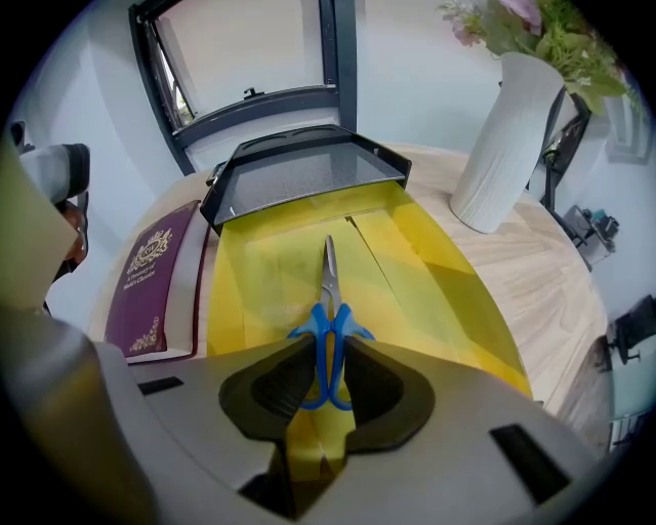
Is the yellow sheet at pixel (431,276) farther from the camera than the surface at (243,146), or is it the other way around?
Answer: the surface at (243,146)
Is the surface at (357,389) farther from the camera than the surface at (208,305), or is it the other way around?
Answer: the surface at (208,305)
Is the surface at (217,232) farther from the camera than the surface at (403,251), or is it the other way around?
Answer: the surface at (403,251)
